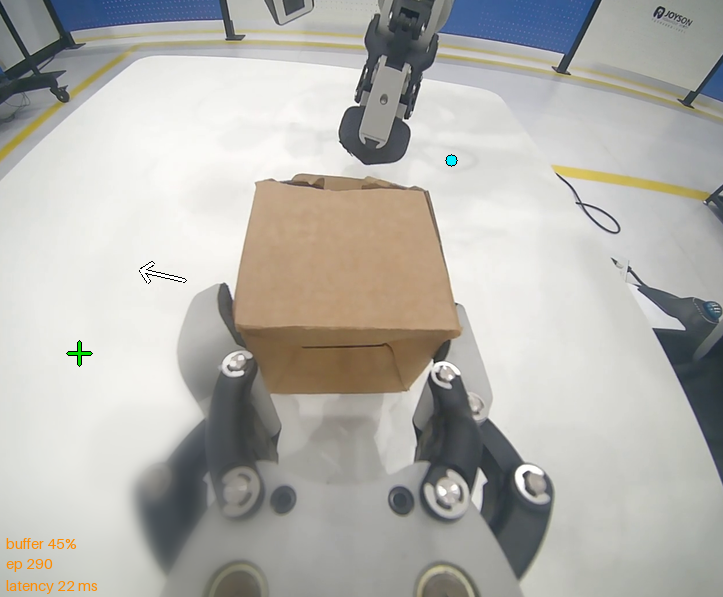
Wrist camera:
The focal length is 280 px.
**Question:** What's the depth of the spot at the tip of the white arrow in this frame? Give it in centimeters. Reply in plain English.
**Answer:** The camera is 18.7 centimetres from the spot at the tip of the white arrow.

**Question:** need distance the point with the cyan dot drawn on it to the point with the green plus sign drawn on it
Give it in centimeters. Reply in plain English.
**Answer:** I get 37.5 centimetres.

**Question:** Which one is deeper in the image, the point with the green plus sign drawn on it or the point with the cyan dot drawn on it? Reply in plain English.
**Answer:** The point with the cyan dot drawn on it.

